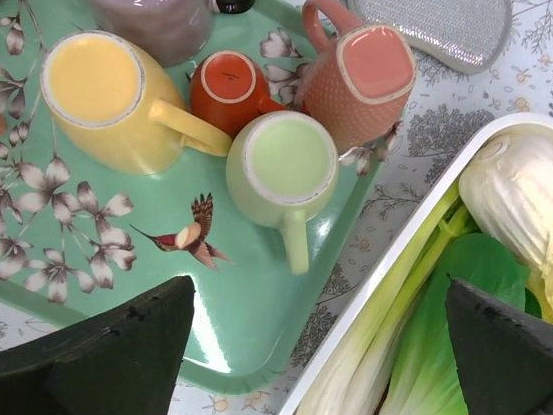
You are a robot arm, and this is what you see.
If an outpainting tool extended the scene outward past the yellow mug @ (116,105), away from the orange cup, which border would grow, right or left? left
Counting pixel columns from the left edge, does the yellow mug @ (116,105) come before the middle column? yes
